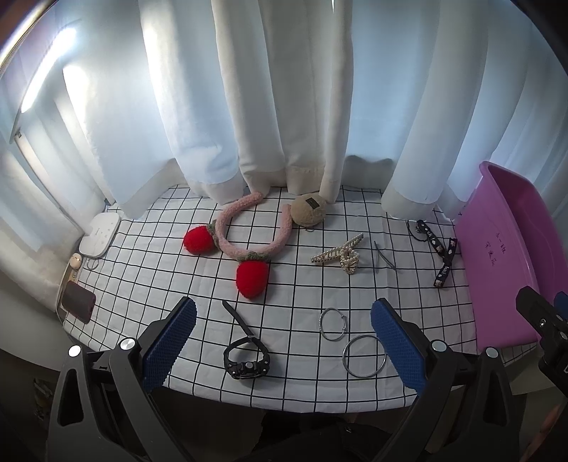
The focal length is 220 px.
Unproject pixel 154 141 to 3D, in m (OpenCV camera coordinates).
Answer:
(-0.298, -0.220, 0.406)

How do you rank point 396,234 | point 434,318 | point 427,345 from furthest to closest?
point 396,234 > point 434,318 > point 427,345

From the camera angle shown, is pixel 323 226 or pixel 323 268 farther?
pixel 323 226

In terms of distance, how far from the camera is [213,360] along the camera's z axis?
301 mm

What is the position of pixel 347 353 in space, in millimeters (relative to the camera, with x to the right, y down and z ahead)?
(101, 183, 299)

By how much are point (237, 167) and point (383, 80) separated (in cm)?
32.6

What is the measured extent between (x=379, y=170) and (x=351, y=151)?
0.09 metres

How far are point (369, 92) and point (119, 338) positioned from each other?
0.66 meters

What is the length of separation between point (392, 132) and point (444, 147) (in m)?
0.12

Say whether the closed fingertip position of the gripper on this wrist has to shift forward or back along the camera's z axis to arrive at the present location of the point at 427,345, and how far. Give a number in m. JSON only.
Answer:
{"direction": "back", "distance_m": 0.065}

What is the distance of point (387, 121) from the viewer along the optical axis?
334 mm

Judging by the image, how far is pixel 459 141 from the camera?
0.24 meters

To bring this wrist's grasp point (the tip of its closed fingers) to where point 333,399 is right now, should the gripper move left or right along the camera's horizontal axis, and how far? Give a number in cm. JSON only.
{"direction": "right", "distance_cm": 7.5}

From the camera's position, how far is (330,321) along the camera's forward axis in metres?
0.33

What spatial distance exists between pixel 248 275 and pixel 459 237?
0.47 m

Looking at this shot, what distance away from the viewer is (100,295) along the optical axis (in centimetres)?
36.0

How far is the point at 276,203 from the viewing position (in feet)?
1.56

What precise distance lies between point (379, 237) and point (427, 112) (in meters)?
0.26

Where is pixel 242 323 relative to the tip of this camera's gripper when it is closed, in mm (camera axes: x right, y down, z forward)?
(-66, 105, 200)

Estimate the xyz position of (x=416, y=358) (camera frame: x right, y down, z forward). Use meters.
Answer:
(0.050, 0.045, 0.061)

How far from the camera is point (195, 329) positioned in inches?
13.00

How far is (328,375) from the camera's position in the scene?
0.28m

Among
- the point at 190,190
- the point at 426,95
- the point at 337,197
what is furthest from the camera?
the point at 190,190

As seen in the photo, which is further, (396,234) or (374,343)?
(396,234)

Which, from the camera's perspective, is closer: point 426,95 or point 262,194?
point 426,95

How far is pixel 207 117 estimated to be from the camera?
0.30 meters

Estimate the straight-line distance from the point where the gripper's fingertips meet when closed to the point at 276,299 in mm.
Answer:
238
